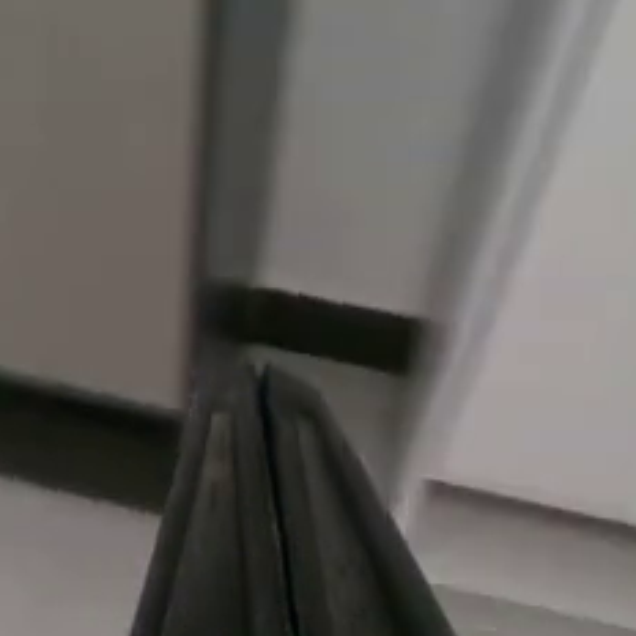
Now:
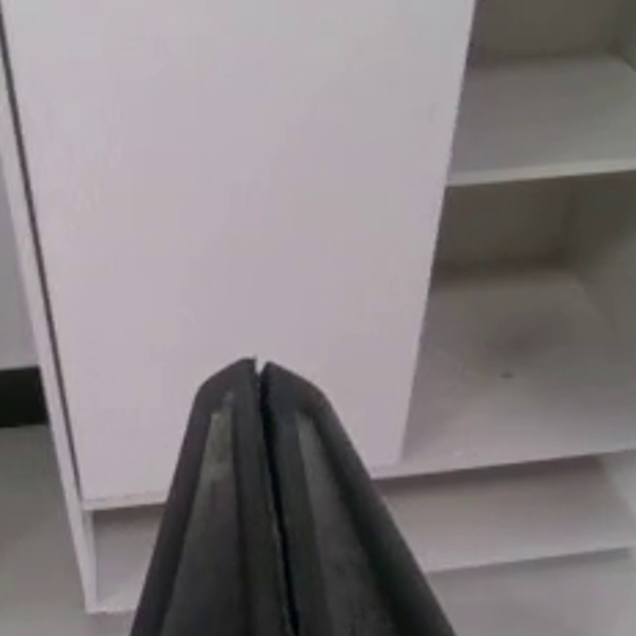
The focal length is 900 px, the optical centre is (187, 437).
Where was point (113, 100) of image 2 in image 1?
out of view
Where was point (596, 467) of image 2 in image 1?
out of view
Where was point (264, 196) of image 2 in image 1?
out of view
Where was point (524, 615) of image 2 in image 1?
out of view
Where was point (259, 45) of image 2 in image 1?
out of view
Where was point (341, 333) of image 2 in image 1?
out of view
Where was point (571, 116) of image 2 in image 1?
out of view
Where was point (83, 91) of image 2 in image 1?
out of view
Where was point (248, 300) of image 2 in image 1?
out of view
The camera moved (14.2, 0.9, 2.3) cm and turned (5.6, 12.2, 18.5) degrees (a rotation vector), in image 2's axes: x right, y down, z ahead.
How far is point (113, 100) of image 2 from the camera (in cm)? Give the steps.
Same point in image 1: out of view, so can't triangulate
Estimated depth: about 53.5 cm
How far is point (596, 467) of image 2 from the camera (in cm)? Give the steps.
Same point in image 1: out of view, so can't triangulate
Estimated depth: about 93.8 cm
